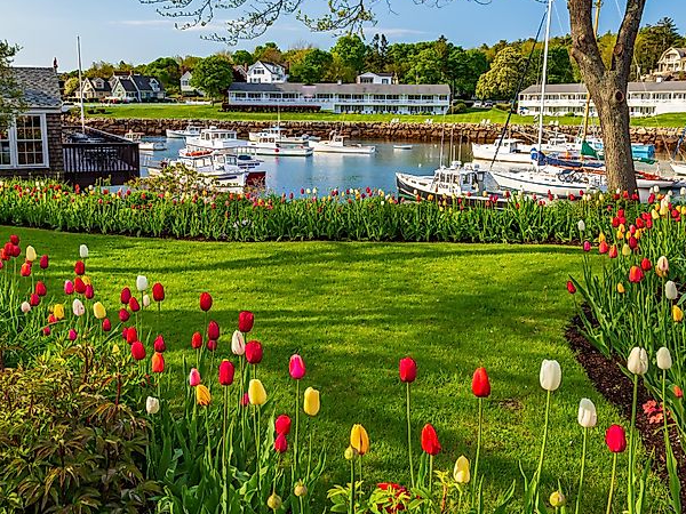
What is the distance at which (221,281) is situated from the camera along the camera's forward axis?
7.51 meters

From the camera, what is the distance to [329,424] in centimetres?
405

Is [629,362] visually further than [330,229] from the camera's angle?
No

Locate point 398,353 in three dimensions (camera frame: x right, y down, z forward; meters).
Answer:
(0.39, 0.68, 5.27)

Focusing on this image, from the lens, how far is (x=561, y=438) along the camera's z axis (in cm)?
390

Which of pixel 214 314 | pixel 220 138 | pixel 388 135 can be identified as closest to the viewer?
pixel 214 314

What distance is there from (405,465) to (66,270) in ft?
17.5

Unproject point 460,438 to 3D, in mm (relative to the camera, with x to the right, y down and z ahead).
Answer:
(607, 939, 3893)

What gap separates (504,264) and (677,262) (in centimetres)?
270

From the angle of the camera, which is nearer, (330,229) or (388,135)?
(330,229)

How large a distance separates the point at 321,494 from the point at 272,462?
680mm

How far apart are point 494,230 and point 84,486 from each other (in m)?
8.11

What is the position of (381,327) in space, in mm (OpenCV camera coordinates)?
(301, 554, 5907)

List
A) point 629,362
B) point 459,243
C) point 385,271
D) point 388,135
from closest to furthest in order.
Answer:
point 629,362 → point 385,271 → point 459,243 → point 388,135

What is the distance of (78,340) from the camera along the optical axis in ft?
11.7

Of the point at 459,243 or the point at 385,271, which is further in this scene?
the point at 459,243

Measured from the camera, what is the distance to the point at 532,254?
8859mm

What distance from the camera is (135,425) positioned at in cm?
269

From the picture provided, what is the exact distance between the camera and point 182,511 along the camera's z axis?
2.53 metres

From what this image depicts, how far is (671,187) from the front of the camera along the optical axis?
25.3 meters

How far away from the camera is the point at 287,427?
6.97 feet

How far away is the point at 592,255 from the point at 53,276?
18.8 feet

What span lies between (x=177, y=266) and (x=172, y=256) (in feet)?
2.05
